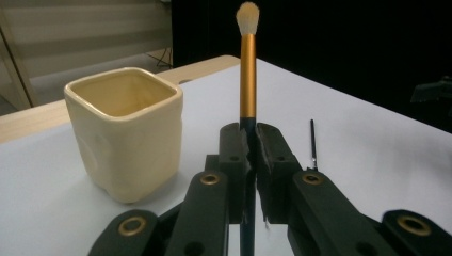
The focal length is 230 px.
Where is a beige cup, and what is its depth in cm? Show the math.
Location: (125, 104)
Edges: (116, 70), (150, 193)
Apparent size = sqrt((150 - 116)**2 + (193 - 70)**2) = 128 px
Actual size ~ 13.1 cm
Distance from the camera = focal length * actual size / apparent size = 230 * 13.1 / 128 = 23.5 cm
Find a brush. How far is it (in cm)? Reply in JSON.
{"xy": [246, 16], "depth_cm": 8.2}
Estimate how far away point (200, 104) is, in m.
0.421
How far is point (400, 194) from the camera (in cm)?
31.2
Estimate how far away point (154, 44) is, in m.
1.727
